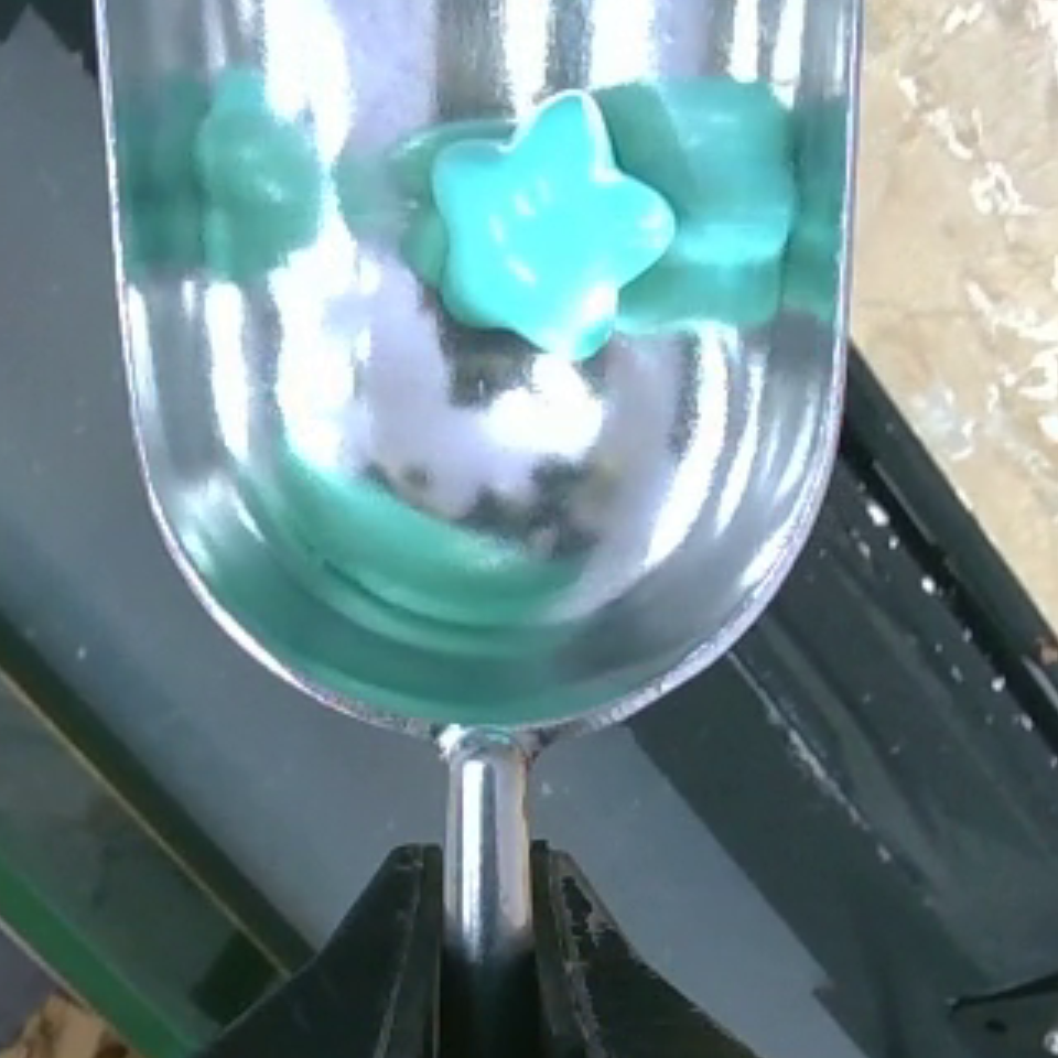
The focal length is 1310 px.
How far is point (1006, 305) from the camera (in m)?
0.28
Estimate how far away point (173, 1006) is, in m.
0.67
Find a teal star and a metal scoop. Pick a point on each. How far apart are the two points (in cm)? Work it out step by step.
Teal star: at (547, 219), depth ≈ 10.9 cm
Metal scoop: at (487, 414), depth ≈ 11.3 cm
Offset across the image ≈ 1.6 cm
Depth offset = 11.3 − 10.9 = 0.4 cm
Distance = √(offset across the image² + depth offset²) = √(1.6² + 0.4²) = 1.6 cm
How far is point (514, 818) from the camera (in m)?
0.12
